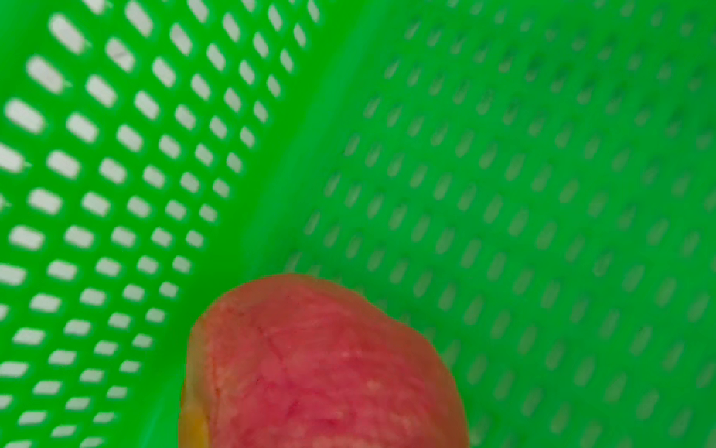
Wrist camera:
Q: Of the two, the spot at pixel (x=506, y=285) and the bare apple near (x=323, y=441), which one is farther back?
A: The spot at pixel (x=506, y=285) is the farther one.
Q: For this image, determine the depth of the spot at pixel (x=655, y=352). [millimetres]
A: Approximately 135 millimetres.
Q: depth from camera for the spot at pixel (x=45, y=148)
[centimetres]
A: I'd estimate 7.8 centimetres.
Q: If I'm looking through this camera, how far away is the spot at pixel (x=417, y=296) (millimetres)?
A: I'd estimate 139 millimetres.
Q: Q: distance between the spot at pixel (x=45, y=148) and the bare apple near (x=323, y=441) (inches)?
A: Somewhere around 2.5 inches.
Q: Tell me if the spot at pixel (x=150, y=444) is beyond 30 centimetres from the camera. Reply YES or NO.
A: NO
